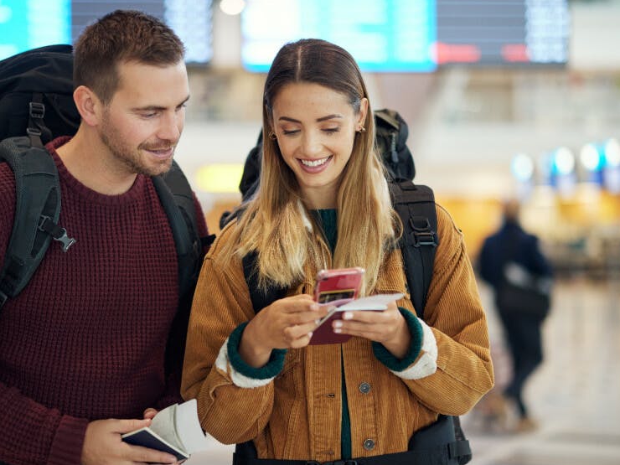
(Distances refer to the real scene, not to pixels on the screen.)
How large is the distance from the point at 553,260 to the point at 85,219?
2803 cm

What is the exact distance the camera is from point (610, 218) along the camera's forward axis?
33277 millimetres

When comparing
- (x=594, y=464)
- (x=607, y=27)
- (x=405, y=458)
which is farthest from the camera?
(x=607, y=27)

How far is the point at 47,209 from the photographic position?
2.04 m

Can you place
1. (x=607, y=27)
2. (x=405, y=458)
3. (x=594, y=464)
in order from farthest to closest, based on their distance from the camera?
1. (x=607, y=27)
2. (x=594, y=464)
3. (x=405, y=458)

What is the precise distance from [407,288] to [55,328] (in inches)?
30.7

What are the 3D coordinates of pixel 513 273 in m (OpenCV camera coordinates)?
(1.68, 0.34, 7.95)

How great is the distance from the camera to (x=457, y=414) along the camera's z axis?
6.72 feet

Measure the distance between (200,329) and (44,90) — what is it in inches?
30.2

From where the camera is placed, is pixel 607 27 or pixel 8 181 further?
pixel 607 27

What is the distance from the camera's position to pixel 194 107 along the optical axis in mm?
24123

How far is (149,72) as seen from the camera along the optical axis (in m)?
2.04

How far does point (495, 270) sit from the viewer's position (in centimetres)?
804

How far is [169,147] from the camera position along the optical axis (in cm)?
210

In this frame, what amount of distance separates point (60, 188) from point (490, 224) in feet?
98.0

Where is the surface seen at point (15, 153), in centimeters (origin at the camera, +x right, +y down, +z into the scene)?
(-66, -18, 208)

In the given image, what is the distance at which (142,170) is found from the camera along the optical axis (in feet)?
6.82

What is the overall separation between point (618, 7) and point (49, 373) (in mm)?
6591

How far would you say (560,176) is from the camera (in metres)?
22.1

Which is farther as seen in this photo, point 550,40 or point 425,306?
point 550,40

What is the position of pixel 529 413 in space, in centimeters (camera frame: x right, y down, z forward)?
(180, 148, 784)

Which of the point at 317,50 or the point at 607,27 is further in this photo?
the point at 607,27

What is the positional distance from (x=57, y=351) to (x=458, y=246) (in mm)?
920
